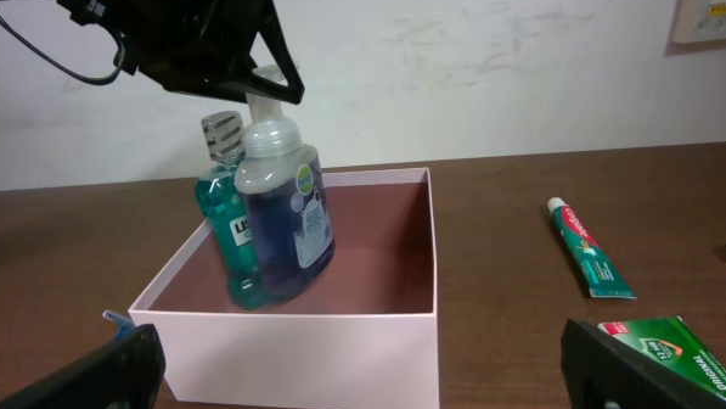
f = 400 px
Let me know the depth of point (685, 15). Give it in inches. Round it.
The depth is 19 in.

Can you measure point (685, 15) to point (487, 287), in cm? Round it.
Roughly 44 cm.

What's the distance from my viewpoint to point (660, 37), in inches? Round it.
That's 20 in.

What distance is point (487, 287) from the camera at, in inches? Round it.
Depth: 14 in.

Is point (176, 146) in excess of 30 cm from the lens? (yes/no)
yes

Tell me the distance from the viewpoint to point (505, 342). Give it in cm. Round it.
Point (505, 342) sits about 30 cm away.

